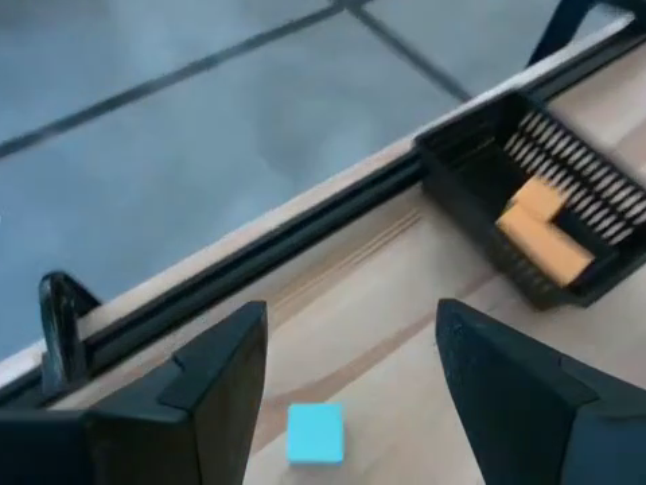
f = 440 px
1. Do you think the surface at (595, 73) or the teal block at (315, 434) is closer to the camera?
The teal block at (315, 434) is closer.
2. Estimate the camera's range to the surface at (423, 324). Measure in centimetres.
Maybe 29.9cm.
3. How far is the surface at (513, 101) to the teal block at (315, 434) in centimetres?
Estimated: 29.3cm.
4. Less than 4cm between the lens and the surface at (602, 384)? Yes or no?
no
5. How far back from the lens is the surface at (140, 119) in centimetres?
The surface at (140, 119) sits about 163.0cm away.
6. Depth to the surface at (335, 49), please. Measure in centimetres.
It's about 188.8cm away.
